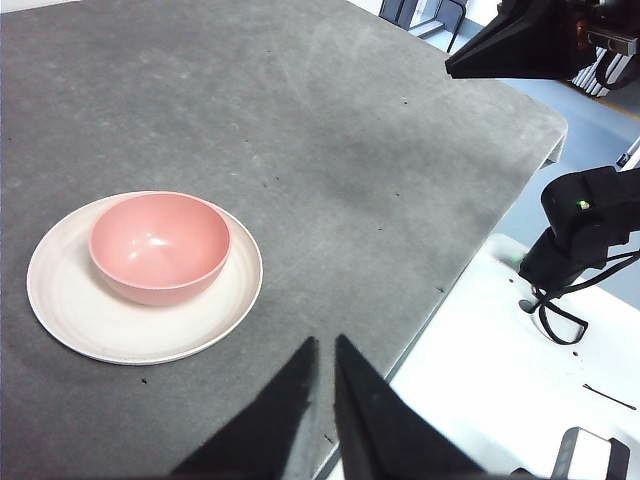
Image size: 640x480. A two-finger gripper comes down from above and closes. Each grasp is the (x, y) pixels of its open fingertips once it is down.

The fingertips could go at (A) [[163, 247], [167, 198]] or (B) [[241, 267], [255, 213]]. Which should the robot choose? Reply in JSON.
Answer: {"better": "A", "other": "slips"}

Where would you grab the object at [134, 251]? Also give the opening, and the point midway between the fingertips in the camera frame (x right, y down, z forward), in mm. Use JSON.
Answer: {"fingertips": [[185, 266], [234, 297]], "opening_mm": 59, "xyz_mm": [-113, 40, 438]}

